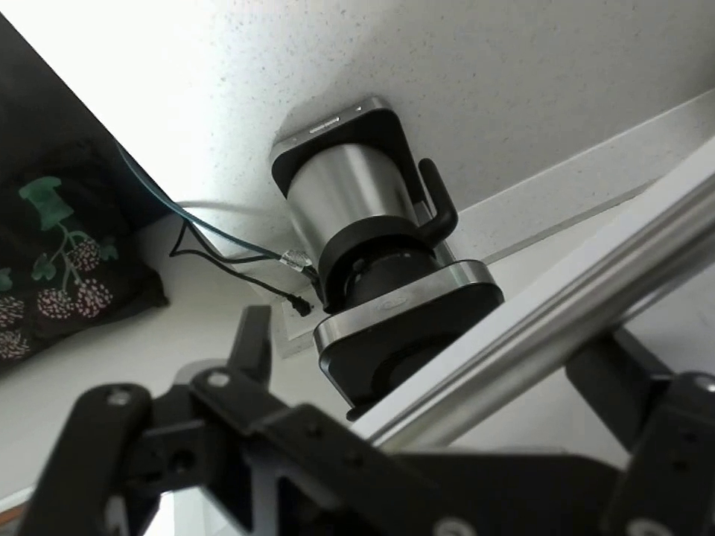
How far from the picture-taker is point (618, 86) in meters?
0.784

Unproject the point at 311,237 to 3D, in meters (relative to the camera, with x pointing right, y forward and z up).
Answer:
(-0.055, 0.644, 0.036)

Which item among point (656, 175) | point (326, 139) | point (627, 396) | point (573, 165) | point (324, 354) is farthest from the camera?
point (573, 165)

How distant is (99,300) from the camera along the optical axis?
97.3cm

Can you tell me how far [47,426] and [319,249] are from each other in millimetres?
698

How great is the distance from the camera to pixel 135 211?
44.98 inches

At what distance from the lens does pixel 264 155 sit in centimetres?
70.4

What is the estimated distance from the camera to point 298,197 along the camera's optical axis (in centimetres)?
67.7

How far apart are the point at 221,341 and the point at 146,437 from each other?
2.778 ft

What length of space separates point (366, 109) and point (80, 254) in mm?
622

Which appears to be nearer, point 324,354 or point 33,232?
point 324,354

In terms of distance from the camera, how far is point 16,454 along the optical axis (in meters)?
0.947

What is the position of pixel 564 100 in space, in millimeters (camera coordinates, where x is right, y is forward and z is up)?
(282, 775, 231)

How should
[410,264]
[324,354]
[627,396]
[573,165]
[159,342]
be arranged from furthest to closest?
[159,342] → [573,165] → [410,264] → [324,354] → [627,396]

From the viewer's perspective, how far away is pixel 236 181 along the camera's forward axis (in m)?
0.719

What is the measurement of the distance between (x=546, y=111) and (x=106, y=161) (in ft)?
2.636

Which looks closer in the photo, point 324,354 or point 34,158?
point 324,354

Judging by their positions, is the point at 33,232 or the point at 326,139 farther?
the point at 33,232

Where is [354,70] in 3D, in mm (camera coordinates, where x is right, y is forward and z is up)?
(-5, 657, 238)

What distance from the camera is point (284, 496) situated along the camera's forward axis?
0.322 ft

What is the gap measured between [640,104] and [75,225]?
0.957 m

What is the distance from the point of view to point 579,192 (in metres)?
0.821

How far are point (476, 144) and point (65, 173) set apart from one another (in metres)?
0.753
